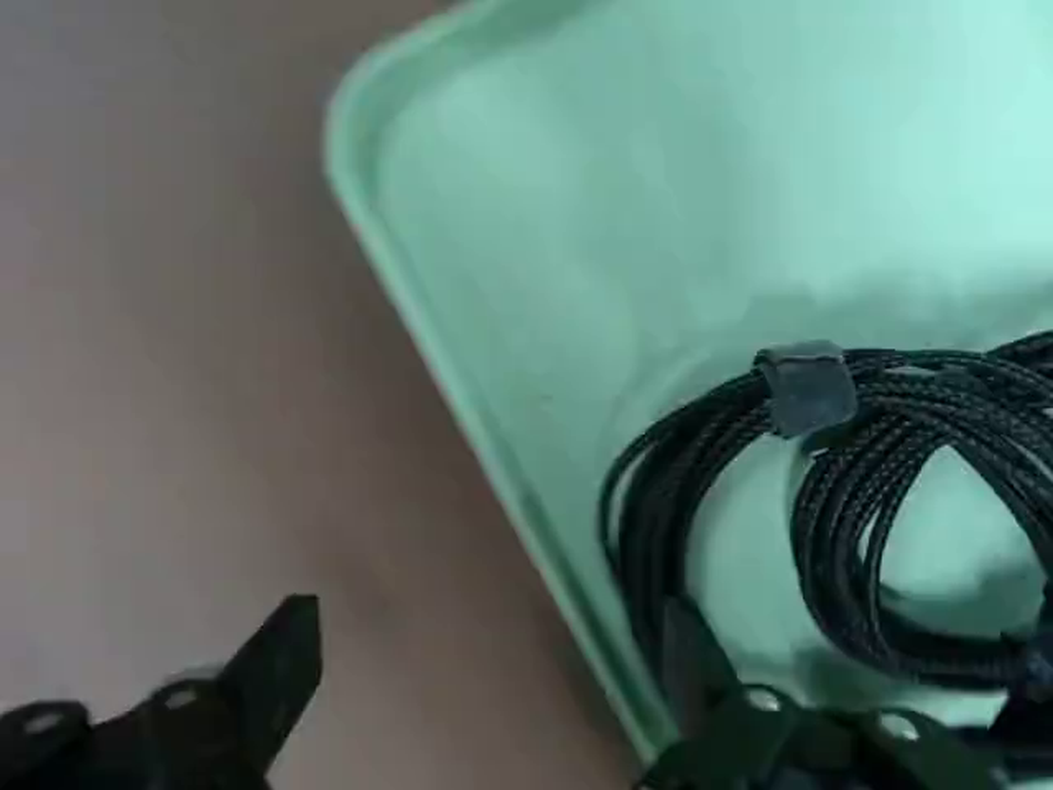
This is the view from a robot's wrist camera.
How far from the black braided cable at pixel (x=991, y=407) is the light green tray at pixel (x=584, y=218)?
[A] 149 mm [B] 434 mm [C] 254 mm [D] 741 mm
[A]
